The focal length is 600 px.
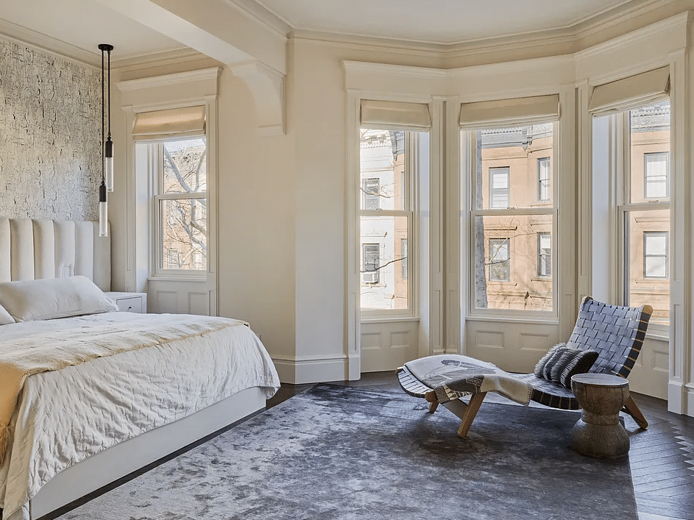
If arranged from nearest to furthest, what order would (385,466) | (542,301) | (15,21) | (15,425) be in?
(15,425)
(385,466)
(15,21)
(542,301)

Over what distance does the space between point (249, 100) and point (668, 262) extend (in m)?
3.55

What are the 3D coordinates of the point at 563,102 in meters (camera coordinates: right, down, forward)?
(1.80, -1.32, 5.12)

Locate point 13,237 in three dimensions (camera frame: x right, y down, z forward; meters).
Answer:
(-2.59, -0.17, 4.52)

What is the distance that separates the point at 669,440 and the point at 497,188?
252 cm

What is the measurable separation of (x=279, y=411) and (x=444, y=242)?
219 cm

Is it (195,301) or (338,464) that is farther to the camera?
(195,301)

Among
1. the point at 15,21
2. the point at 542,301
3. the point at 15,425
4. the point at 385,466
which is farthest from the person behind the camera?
the point at 542,301

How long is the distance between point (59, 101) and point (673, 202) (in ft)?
16.2

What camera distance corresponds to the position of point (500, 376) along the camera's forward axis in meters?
3.71

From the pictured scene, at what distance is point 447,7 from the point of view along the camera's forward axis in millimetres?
4563

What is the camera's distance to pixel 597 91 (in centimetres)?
492

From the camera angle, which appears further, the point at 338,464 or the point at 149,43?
the point at 149,43

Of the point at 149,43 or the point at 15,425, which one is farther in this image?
the point at 149,43

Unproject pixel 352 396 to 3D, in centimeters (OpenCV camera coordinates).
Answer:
(4, 105, 463)

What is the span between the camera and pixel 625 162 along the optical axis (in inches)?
193

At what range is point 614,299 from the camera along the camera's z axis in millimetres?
4998

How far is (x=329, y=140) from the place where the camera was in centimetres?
510

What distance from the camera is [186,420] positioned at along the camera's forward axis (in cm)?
352

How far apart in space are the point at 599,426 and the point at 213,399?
87.9 inches

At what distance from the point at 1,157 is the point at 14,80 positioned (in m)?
0.64

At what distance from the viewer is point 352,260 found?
17.1ft

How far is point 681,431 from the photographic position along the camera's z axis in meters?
3.90
